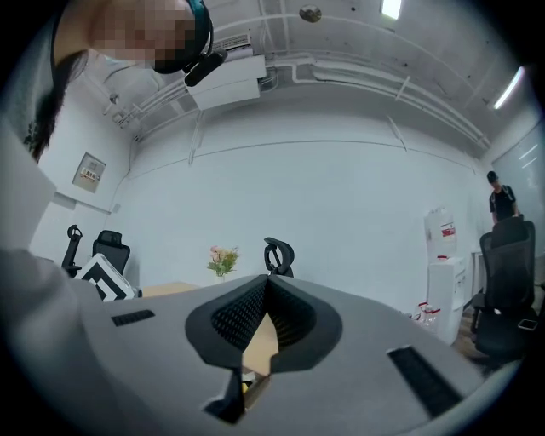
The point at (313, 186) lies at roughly 103 cm from the camera.
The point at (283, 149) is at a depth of 118 cm.
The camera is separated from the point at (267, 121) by 135 cm.
